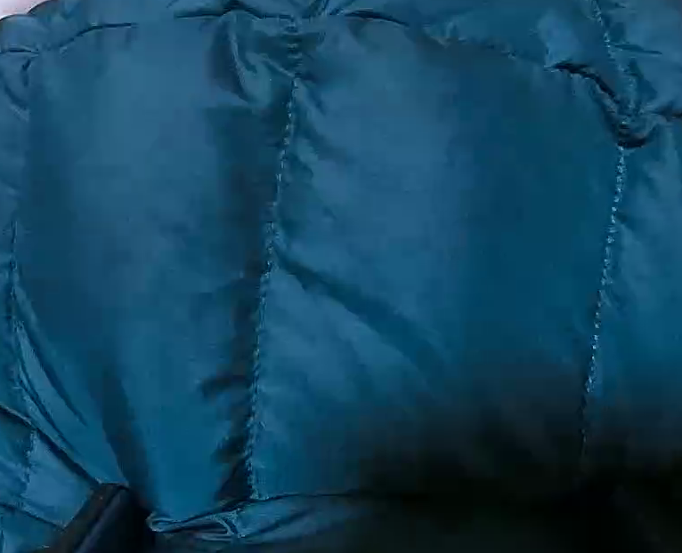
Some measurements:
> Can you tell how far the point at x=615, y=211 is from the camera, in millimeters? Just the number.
98
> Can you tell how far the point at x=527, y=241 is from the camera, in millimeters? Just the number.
100
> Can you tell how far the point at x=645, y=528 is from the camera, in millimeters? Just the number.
79
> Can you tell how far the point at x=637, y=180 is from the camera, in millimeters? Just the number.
97
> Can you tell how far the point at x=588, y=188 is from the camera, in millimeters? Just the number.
99
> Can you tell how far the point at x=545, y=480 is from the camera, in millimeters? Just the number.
99
